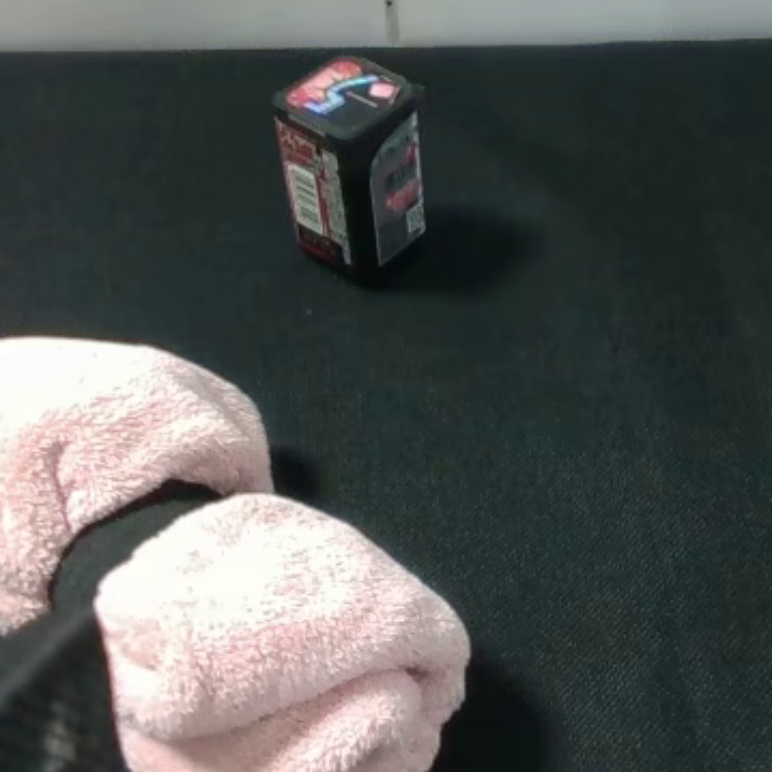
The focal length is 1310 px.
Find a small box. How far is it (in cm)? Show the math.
Location: (349, 119)
Edge pixels: (345, 56), (353, 278)
Size in pixels = √((353 − 345)² + (278 − 56)²) = 222 px
True size ≈ 8.7 cm
Distance = focal length × true size / size in pixels = 1310 × 8.7 / 222 = 51.3 cm
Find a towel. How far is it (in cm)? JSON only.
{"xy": [287, 672], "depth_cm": 32.8}
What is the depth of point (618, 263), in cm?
55.0
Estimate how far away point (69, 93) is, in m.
0.613
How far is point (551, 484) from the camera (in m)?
0.470
